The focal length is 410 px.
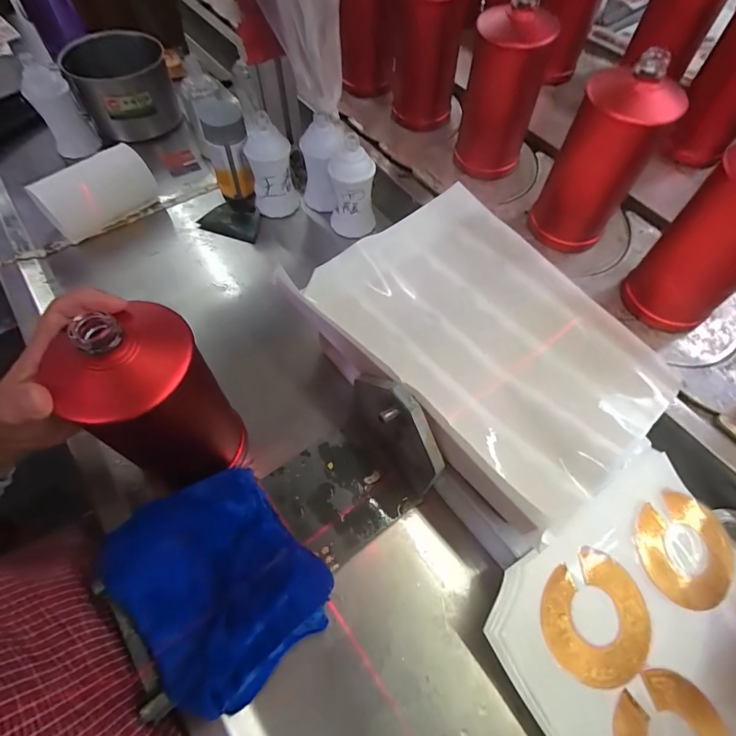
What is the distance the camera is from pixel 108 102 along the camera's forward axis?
572 mm

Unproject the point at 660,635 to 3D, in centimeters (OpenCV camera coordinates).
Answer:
(22.7, 20.8, 32.0)

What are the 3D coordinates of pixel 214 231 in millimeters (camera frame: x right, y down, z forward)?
(-205, -182, 549)

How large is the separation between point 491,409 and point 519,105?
1.228 feet

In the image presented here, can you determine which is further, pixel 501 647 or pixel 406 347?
pixel 406 347

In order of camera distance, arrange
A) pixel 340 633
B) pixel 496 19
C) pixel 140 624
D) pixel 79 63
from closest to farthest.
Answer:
pixel 140 624 → pixel 340 633 → pixel 496 19 → pixel 79 63

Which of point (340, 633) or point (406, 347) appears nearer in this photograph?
point (340, 633)

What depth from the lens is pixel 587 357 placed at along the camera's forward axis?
0.38 meters

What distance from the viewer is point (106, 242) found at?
1.787 ft

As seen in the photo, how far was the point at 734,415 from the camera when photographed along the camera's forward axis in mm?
402

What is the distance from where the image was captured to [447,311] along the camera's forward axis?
0.41m

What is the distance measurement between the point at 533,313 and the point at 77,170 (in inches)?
22.11

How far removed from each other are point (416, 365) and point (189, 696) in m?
0.29

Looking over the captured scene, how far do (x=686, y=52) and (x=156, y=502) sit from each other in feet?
2.79

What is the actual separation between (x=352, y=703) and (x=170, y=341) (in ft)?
0.96

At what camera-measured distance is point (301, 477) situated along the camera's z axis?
37.2cm

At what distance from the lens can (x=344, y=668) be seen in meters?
0.31

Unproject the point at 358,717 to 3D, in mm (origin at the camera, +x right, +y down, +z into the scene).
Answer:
(-7, 254, 300)

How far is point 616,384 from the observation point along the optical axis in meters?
0.37

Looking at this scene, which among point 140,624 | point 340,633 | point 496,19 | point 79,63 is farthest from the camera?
point 79,63

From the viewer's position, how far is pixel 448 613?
13.15 inches

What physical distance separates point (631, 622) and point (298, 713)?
258mm
